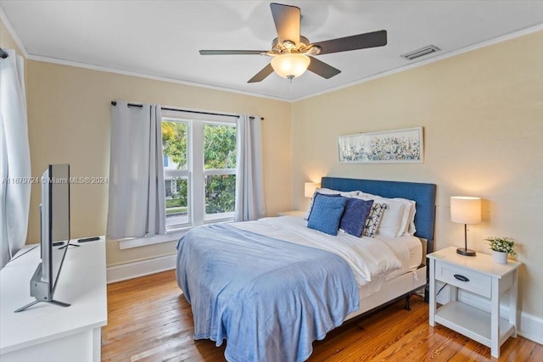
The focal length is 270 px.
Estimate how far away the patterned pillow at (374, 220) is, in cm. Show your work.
Endpoints: (380, 203), (367, 237)
Actual size ≈ 37.1 cm
Size in the image = √((380 - 367)² + (237 - 203)²) = 36 px
Depth = focal length · actual size / size in the image = 270 · 37.1 / 36 = 278.2 cm
